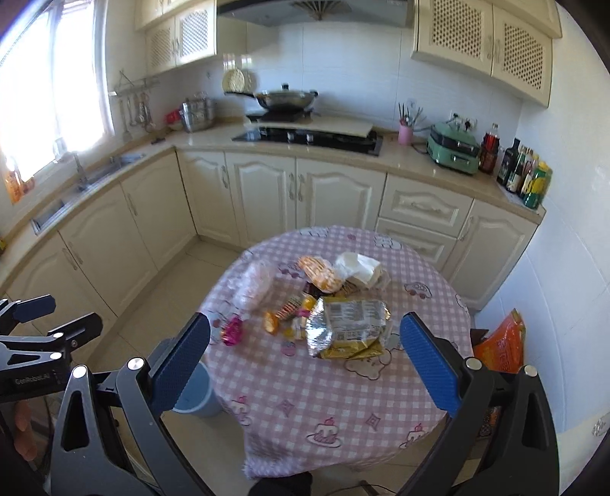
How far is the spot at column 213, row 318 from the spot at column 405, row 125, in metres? 1.256 metres.
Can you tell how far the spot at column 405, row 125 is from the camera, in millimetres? 1066 millimetres.
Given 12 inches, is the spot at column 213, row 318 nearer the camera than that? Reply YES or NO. NO.
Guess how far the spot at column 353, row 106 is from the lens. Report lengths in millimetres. 1227 millimetres.
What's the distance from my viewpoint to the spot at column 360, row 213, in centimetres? 105.7 centimetres.
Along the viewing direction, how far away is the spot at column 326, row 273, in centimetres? 45.3 centimetres.
